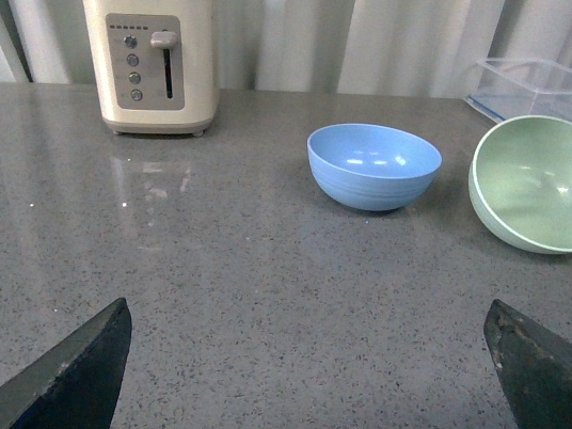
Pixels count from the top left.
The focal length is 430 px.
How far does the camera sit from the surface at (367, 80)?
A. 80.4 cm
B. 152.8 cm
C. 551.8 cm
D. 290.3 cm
A
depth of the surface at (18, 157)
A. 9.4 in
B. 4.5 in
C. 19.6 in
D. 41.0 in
C
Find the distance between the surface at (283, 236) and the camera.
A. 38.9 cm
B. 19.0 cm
A
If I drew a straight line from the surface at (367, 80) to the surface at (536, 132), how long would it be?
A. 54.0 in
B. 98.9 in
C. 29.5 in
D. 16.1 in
D
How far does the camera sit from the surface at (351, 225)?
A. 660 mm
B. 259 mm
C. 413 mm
C
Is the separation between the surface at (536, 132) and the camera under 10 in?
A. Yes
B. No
B
